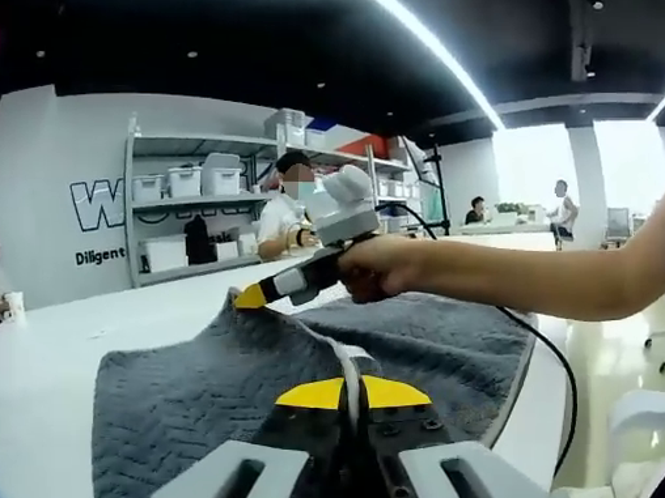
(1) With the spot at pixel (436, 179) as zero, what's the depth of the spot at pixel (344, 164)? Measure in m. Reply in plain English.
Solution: Along the optical axis, the spot at pixel (344, 164) is offset behind the spot at pixel (436, 179) by 1.63 m.
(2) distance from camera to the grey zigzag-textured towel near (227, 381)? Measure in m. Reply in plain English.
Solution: The grey zigzag-textured towel near (227, 381) has a depth from the camera of 0.21 m.
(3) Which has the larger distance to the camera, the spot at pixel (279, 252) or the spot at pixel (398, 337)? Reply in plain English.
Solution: Of the spot at pixel (279, 252) and the spot at pixel (398, 337), the one sitting further away is the spot at pixel (279, 252).
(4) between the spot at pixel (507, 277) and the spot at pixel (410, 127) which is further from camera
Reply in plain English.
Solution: Of the two, the spot at pixel (507, 277) and the spot at pixel (410, 127), the farther is the spot at pixel (410, 127).
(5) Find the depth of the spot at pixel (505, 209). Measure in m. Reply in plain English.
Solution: Along the camera's viewing axis, the spot at pixel (505, 209) is 3.27 m out.
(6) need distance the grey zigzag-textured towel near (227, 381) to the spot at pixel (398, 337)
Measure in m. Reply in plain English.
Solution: The spot at pixel (398, 337) lies at a distance from the grey zigzag-textured towel near (227, 381) of about 0.17 m.
